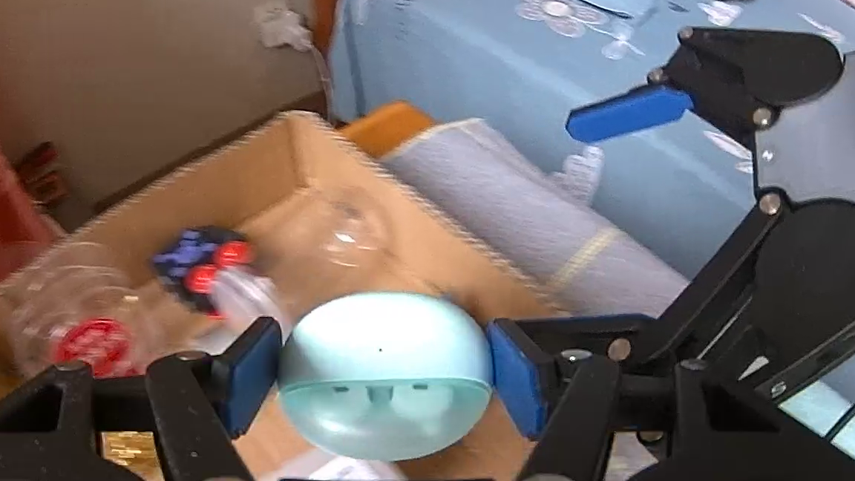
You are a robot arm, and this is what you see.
Could you tell me whether the round mint case would fit into a gap 4 inches wide? (yes/no) yes
What is the distance between the round mint case at (381, 374) and the cardboard box at (257, 183), measured point to point? Answer in inches. around 9.4 inches
Depth reading at the round mint case? Answer in inches. around 5.0 inches
What's the depth of the cardboard box in this frame? Answer in inches. around 13.6 inches
